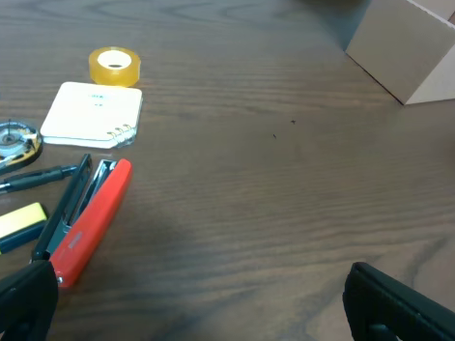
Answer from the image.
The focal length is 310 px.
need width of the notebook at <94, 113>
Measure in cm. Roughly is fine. 8
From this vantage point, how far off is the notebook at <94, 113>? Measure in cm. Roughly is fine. 29
